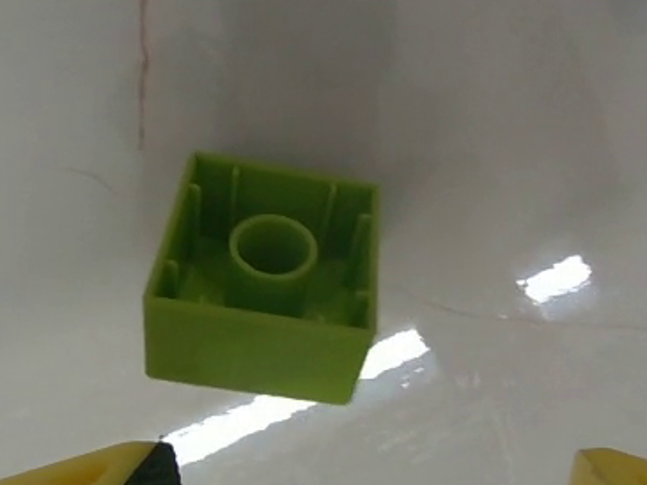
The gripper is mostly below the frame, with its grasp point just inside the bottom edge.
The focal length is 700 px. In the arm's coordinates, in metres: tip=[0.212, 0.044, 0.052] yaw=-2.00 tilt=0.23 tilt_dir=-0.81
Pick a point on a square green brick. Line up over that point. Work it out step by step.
Square green brick: pixel (263, 291)
Where the gripper would land: (354, 349)
Gap right in the picture ~ -0.015 m
Gap up in the picture ~ 0.023 m
Picture right, in the arm's axes = (cos(yaw), sin(yaw)) = (cos(-2.00), sin(-2.00)) = (-0.416, -0.909)
Picture up, in the arm's axes = (-sin(yaw), cos(yaw)) = (0.909, -0.416)
Move = gap right * picture right + gap up * picture up = -0.015 * (-0.416, -0.909) + 0.023 * (0.909, -0.416) = (0.027, 0.004) m
Target = tip + move = (0.212, 0.044) + (0.027, 0.004) = (0.239, 0.048) m
Length of the move = sqrt(0.027**2 + 0.004**2) = 0.027 m
Lined up before the move (within 0.02 m)? 0.027 >= 0.02, so no
